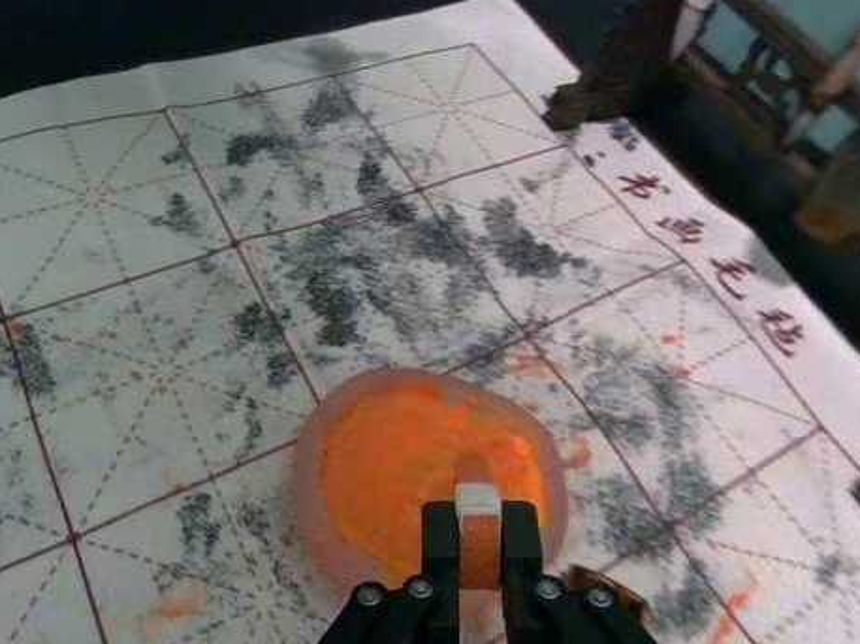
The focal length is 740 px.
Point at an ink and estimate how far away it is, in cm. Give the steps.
Location: (382, 490)
Edge pixels: (293, 495), (553, 444)
Size in pixels = √((553 - 293)² + (495 - 444)²) = 265 px
Actual size ≈ 10.1 cm
Depth = focal length · actual size / size in pixels = 740 · 10.1 / 265 = 28.2 cm
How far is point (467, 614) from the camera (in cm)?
25.8
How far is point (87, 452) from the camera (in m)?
0.271
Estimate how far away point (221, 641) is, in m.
0.242
